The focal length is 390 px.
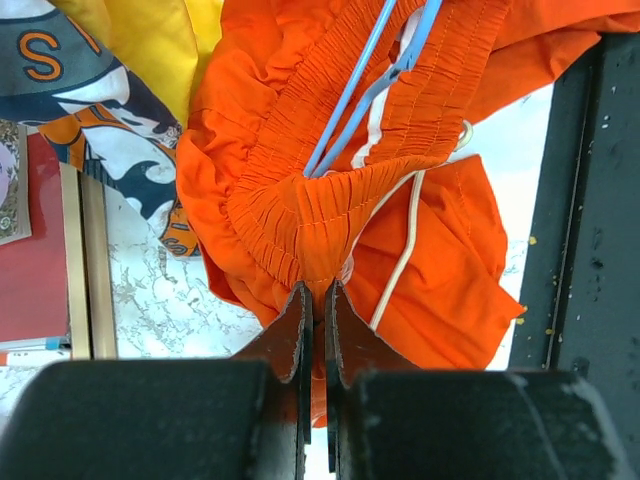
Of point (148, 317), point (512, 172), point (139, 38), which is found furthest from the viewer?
point (148, 317)

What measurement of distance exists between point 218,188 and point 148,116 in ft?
0.19

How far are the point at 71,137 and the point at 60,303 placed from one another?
0.14 metres

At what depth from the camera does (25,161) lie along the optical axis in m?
0.36

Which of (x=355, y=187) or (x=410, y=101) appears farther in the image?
(x=410, y=101)

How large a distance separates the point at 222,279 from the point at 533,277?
8.37 inches

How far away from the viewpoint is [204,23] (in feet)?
1.10

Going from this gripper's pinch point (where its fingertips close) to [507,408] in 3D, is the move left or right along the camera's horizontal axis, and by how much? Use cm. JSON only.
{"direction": "right", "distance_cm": 1.7}

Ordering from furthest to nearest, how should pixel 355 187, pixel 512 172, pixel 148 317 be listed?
pixel 148 317
pixel 512 172
pixel 355 187

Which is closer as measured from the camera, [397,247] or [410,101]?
[410,101]

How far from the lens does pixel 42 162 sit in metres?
0.36

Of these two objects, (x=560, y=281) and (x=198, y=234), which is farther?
(x=560, y=281)

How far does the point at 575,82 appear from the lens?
273mm

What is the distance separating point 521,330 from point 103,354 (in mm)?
351

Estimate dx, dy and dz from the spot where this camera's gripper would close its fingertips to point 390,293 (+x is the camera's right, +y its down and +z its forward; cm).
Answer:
(4.5, 1.6, 11.3)

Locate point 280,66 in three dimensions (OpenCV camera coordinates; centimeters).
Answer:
(-3.3, -12.6, 28.0)

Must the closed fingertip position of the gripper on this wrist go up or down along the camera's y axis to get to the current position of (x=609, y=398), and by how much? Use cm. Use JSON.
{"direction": "down", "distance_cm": 8.5}

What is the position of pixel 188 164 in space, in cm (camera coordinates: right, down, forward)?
(-8.4, -4.7, 23.9)

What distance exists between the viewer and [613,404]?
0.832 feet

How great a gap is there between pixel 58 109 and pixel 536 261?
300 millimetres

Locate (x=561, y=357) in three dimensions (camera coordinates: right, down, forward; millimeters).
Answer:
(161, 79, 265)

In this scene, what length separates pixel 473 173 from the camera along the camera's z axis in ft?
0.91

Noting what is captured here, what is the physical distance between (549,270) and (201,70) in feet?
0.97

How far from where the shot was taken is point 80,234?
34.1 cm

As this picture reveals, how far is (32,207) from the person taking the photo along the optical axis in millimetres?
360

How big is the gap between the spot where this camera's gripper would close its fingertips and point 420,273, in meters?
0.13

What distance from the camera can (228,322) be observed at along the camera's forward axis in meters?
0.34
